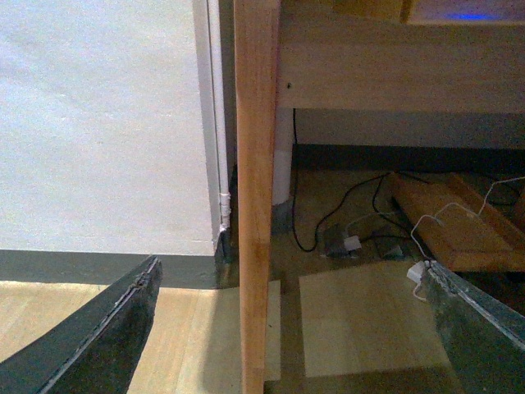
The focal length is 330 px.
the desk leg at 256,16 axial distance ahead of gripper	22 cm
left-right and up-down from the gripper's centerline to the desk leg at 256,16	left: 1 cm, up: 7 cm
